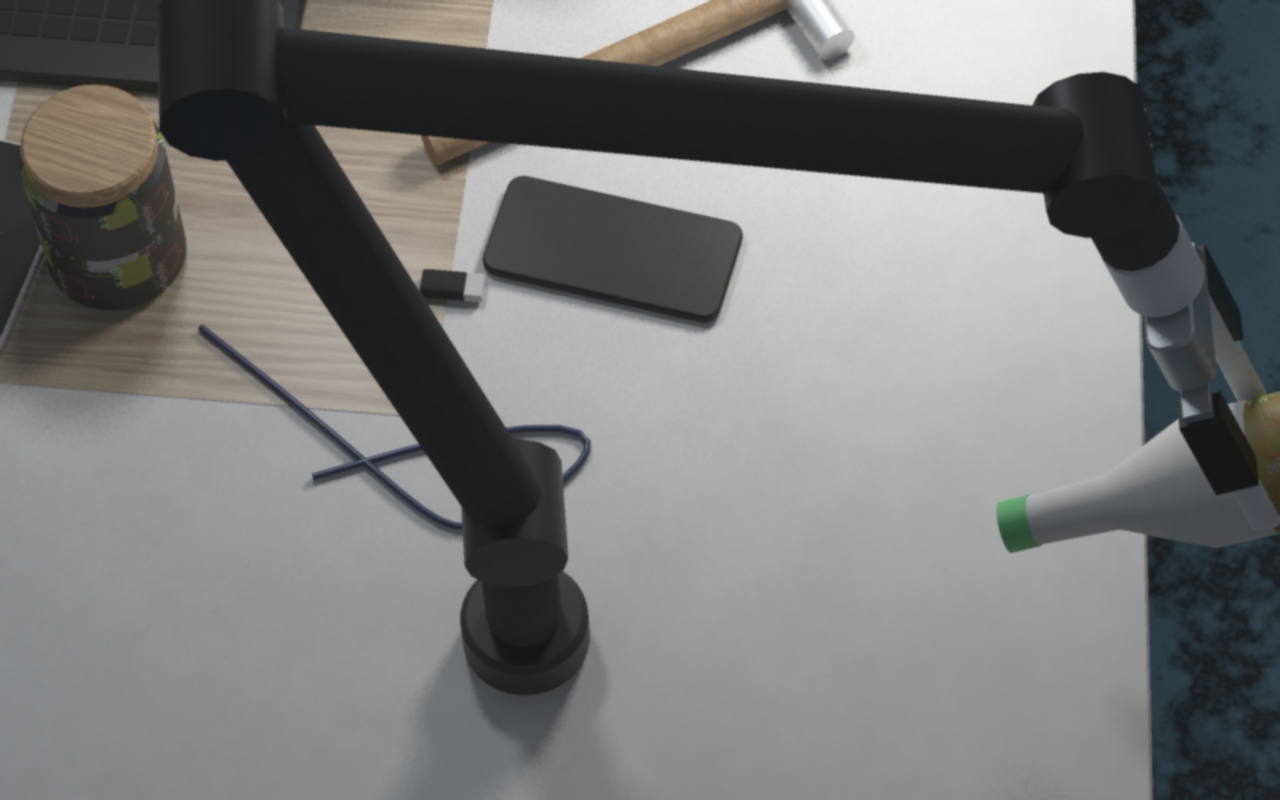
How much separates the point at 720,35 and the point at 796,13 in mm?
50

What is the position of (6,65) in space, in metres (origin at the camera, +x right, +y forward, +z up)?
(-0.403, 2.403, 0.213)

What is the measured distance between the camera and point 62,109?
224.2 centimetres

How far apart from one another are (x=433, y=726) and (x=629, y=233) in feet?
1.148

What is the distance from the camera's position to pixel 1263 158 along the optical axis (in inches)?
133.74

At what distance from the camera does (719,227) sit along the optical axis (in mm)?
2335

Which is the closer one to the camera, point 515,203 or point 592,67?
point 592,67

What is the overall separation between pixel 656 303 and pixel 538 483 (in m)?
0.289

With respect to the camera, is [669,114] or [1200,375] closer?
[669,114]

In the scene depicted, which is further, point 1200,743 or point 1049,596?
point 1200,743

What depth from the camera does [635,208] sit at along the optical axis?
7.690ft

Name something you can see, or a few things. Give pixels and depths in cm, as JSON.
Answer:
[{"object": "jar", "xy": [102, 197], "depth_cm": 221.6}, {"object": "plug", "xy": [452, 285], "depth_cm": 231.5}]

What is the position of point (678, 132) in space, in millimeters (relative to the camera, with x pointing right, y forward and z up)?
(18, 1759, 125)

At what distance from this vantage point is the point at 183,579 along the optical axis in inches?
87.74

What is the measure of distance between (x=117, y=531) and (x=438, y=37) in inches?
15.78

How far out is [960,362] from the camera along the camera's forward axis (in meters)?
2.293

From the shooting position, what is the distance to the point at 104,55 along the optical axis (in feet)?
7.892

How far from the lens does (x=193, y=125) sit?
167.5 centimetres
